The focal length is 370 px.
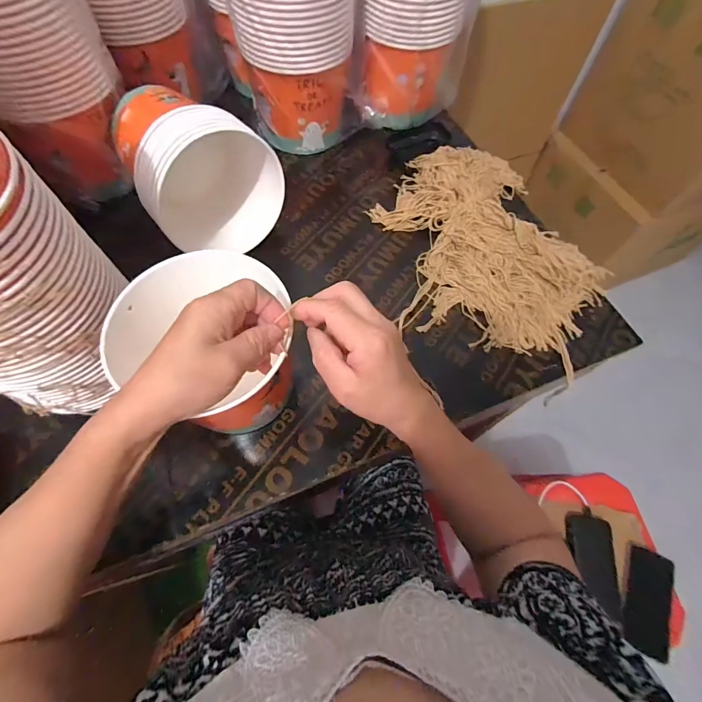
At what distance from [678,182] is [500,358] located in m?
1.013

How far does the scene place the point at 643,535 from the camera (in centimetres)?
68.2

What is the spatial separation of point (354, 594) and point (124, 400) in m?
0.241

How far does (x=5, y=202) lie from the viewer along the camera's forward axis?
9.76 inches

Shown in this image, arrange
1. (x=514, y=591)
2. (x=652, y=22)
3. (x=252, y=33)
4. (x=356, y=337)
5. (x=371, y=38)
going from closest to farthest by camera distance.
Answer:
(x=356, y=337) → (x=514, y=591) → (x=252, y=33) → (x=371, y=38) → (x=652, y=22)

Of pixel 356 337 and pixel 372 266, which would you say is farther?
pixel 372 266

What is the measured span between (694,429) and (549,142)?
1.073m

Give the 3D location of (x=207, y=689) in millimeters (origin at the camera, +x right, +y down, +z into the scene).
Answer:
(-90, 213, 231)

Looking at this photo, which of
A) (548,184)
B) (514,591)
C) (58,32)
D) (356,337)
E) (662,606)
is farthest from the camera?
(548,184)

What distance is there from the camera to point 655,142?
101.4 centimetres

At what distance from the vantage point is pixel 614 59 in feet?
3.464

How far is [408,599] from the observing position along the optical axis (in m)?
0.290

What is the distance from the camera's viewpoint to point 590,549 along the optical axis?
25.99 inches

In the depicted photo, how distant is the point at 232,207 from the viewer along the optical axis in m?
0.556

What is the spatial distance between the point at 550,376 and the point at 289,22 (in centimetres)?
55.1

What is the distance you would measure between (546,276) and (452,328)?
0.507ft

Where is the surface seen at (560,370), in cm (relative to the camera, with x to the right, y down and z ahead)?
(26.3, 2.5, 46.2)

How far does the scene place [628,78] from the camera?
40.83 inches

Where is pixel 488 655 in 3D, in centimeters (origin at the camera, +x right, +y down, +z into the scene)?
(8.9, 19.6, 23.7)

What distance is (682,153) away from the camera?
973mm

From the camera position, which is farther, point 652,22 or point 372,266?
point 652,22

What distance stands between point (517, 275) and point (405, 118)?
0.360 metres

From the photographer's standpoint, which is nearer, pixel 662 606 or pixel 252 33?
pixel 252 33
